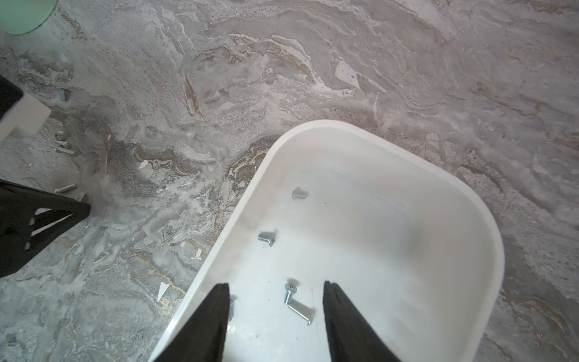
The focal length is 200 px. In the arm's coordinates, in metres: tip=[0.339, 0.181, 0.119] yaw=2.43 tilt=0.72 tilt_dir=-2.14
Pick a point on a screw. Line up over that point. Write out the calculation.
Screw: at (290, 288)
Going straight down, the gripper lands at: (292, 261)
Offset right in the picture: about -0.002 m
Offset up in the picture: about -0.021 m
Picture right, in the arm's axes = (cos(yaw), sin(yaw)) = (cos(2.43), sin(2.43)) = (-0.757, 0.653)
Picture up, in the arm's axes = (-sin(yaw), cos(yaw)) = (-0.653, -0.757)
Move = offset right * picture right + offset up * picture up = -0.002 * (-0.757, 0.653) + (-0.021) * (-0.653, -0.757) = (0.015, 0.015) m
Goal = tip + move = (0.339, 0.181) + (0.015, 0.015) = (0.354, 0.196) m
Length of the move = sqrt(0.015^2 + 0.015^2) = 0.021 m
Lined up already (within 0.02 m)? 0.021 >= 0.02, so no
